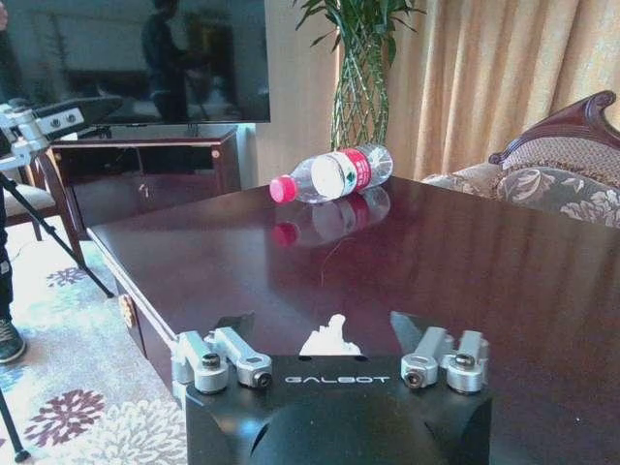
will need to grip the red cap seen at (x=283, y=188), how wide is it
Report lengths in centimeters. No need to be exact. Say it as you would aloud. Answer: three centimetres
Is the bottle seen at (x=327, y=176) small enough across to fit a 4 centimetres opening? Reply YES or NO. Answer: NO
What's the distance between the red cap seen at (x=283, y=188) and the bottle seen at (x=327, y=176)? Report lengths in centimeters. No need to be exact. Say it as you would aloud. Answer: seven centimetres
